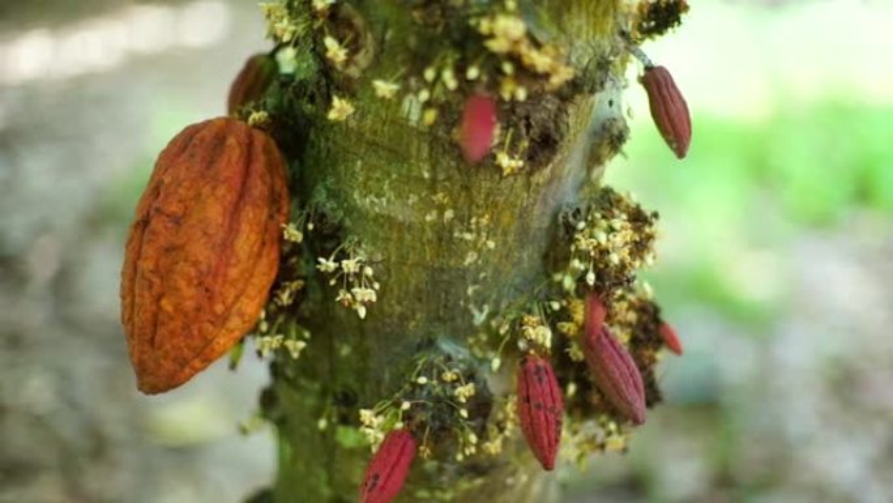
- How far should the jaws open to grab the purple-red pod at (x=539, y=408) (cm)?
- About 2.5 cm, judging by the image.
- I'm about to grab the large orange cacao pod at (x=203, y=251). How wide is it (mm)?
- Just about 84 mm.
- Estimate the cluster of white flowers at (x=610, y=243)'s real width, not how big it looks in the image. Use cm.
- Something like 4.5 cm.
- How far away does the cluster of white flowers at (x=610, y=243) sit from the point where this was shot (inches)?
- About 37.2 in from the camera.
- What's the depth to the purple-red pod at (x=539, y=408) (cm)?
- Around 92.7 cm.
